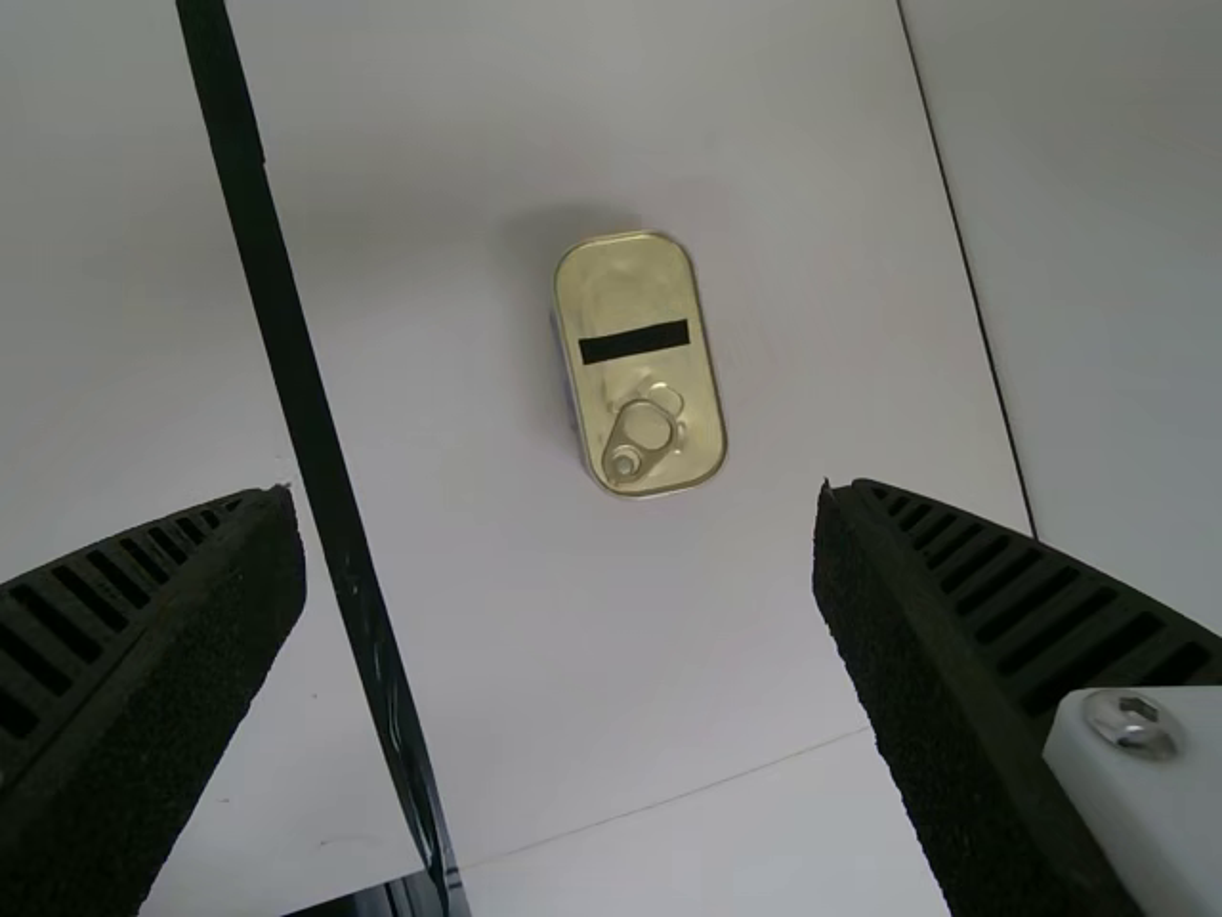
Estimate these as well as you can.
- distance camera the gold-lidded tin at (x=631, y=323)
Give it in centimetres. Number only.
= 28.8
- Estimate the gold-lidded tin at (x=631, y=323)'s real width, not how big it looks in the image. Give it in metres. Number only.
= 0.055
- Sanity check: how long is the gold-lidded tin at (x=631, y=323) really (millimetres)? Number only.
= 99
